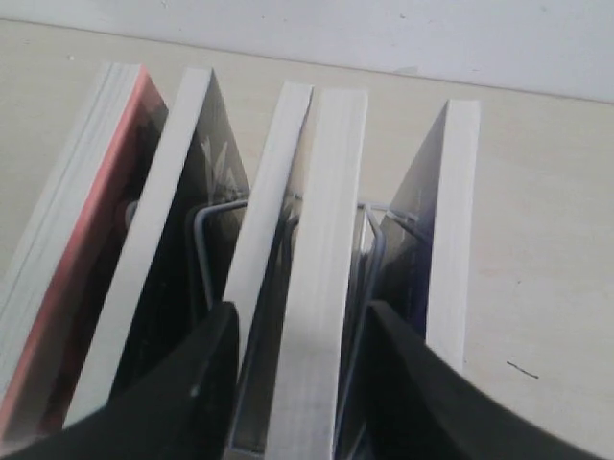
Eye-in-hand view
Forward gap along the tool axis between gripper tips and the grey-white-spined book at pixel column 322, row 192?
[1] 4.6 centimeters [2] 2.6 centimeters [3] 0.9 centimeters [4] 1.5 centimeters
1
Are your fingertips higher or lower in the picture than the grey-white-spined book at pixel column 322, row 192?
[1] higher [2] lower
2
